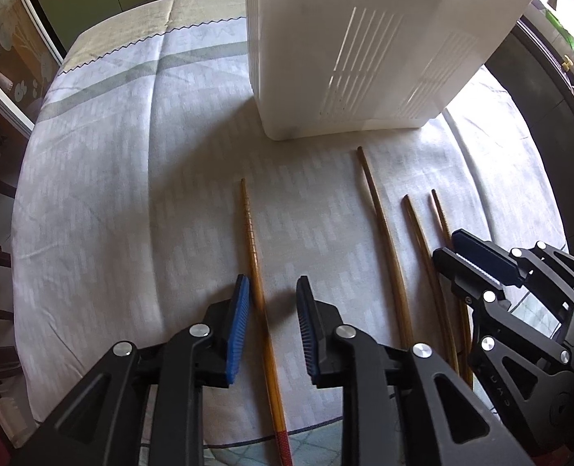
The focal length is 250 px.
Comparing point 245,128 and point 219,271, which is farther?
point 245,128

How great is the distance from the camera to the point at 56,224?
122mm

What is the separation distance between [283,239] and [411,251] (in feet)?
0.27

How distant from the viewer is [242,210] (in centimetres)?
13.9

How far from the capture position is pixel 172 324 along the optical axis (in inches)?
4.73

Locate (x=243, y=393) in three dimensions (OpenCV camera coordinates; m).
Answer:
(-0.022, 0.088, 0.116)

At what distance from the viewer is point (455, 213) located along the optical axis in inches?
6.13

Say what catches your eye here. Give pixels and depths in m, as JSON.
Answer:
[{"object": "red-tipped chopstick", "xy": [256, 278], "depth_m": 0.130}]

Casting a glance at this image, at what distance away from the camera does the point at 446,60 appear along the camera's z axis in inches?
3.54

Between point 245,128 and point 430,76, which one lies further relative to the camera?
point 245,128

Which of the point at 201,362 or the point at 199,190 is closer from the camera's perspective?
the point at 201,362

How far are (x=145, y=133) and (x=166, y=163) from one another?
0.108ft

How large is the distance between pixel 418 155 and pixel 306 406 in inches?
7.16

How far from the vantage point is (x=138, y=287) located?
0.12m

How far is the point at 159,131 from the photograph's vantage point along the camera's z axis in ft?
0.48

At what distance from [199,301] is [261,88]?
11.4cm

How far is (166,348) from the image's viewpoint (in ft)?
0.21

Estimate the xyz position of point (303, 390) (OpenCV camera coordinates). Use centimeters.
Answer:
(1.0, 8.7, 12.0)
